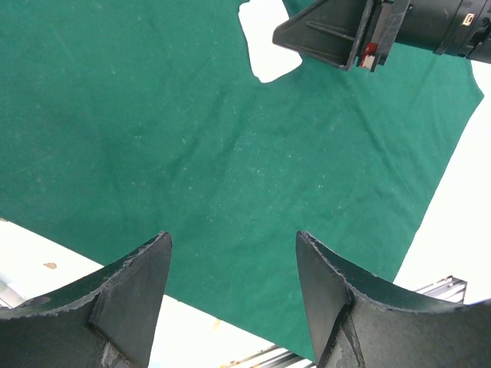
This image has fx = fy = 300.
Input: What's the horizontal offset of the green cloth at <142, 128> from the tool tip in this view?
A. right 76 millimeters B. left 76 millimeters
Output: B
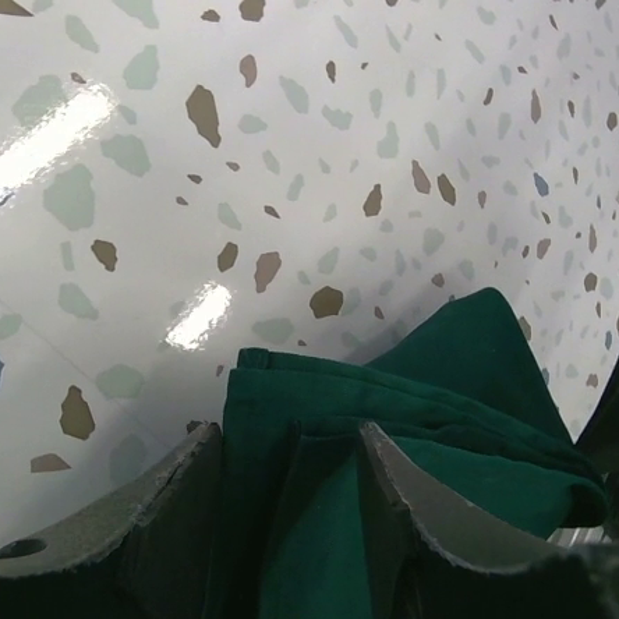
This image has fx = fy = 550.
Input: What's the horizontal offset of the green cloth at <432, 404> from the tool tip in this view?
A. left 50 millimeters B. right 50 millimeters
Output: B
